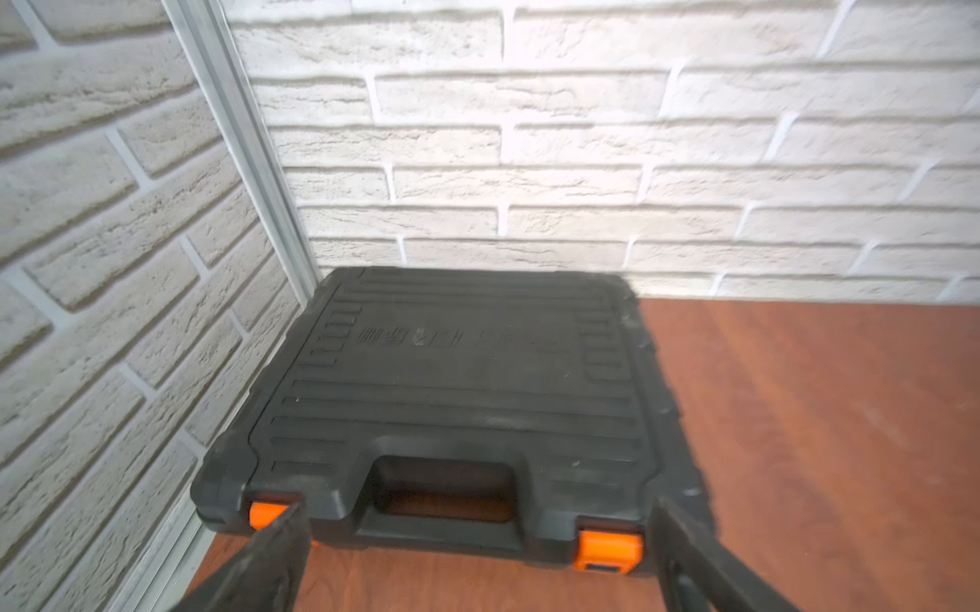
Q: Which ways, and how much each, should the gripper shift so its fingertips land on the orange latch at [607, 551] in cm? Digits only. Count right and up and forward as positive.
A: 8.1, -14.0, 7.1
